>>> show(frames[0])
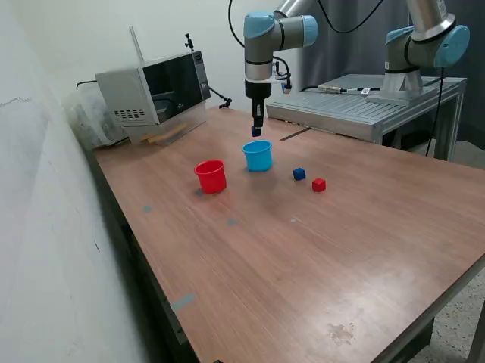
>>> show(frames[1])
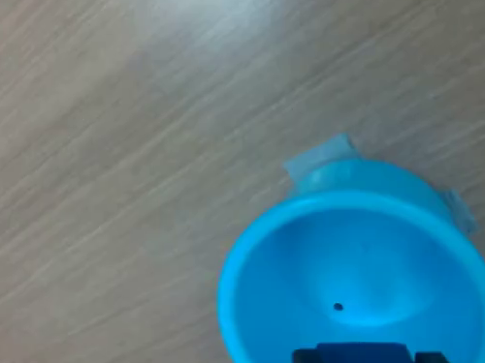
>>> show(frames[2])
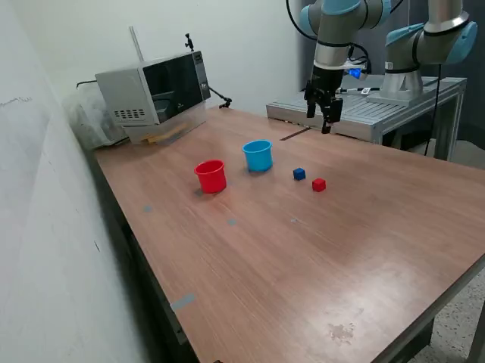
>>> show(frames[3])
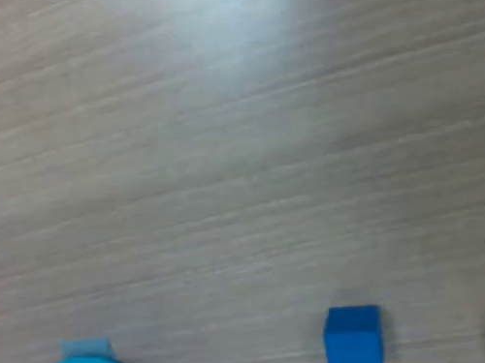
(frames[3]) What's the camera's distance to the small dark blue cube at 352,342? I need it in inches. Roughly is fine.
11 inches
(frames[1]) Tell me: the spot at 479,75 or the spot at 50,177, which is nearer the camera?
The spot at 479,75
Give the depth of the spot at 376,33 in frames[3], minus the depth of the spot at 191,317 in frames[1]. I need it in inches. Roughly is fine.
-2 inches
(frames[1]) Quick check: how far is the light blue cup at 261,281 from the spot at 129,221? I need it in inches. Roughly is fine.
3 inches
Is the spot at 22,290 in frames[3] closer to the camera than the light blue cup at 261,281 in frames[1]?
No
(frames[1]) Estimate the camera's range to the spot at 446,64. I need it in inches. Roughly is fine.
10 inches
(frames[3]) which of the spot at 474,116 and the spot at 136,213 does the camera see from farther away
The spot at 136,213
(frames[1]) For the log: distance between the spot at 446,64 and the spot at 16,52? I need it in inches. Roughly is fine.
8 inches
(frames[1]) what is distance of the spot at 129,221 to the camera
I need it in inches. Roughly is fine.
12 inches
